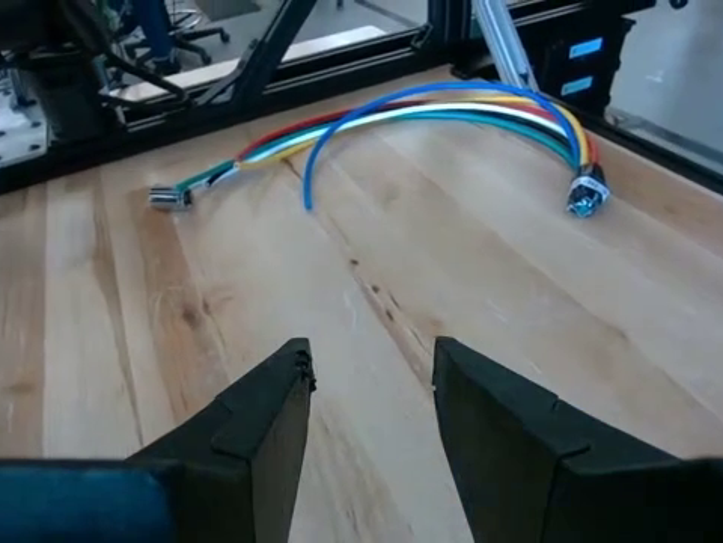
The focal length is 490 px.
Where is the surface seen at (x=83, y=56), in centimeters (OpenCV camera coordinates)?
(-21.4, -16.5, 36.1)

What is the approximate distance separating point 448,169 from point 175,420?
0.250 m

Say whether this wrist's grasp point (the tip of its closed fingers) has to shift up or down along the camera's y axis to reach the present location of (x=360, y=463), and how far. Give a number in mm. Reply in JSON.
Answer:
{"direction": "down", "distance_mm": 58}

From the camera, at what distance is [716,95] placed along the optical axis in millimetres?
1931

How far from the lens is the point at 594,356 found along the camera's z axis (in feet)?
0.758

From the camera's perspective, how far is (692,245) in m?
0.283

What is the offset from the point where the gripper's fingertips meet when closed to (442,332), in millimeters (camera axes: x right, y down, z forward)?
(36, 11, 138)

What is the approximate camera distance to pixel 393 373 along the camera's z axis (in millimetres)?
231

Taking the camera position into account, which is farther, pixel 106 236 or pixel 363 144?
pixel 363 144

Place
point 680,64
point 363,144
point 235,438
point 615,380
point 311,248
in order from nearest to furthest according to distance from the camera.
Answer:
point 235,438
point 615,380
point 311,248
point 363,144
point 680,64

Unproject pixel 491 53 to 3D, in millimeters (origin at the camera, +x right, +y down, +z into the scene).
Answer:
(120, -203, 461)

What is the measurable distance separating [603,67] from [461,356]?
2.054ft

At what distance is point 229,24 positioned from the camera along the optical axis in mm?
2956

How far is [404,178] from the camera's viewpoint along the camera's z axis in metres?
0.356

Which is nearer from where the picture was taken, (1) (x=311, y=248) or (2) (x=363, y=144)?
(1) (x=311, y=248)

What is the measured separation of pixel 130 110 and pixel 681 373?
0.449m

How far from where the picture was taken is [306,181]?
1.175 ft

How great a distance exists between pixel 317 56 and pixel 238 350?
14.32 inches

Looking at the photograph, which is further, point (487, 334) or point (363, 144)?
point (363, 144)

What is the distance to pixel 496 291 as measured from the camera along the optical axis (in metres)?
0.266

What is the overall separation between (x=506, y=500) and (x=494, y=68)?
0.479 meters

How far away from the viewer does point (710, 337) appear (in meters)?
0.235

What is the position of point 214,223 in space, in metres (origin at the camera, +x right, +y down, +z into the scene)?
(-0.101, -0.033, 0.331)

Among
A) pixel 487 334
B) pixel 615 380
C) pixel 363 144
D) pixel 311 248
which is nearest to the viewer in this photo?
pixel 615 380

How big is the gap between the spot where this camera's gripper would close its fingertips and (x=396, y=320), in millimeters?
146

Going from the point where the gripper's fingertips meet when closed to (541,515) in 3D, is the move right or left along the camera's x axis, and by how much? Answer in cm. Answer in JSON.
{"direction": "right", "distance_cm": 2.0}

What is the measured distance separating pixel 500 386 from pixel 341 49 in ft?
1.652
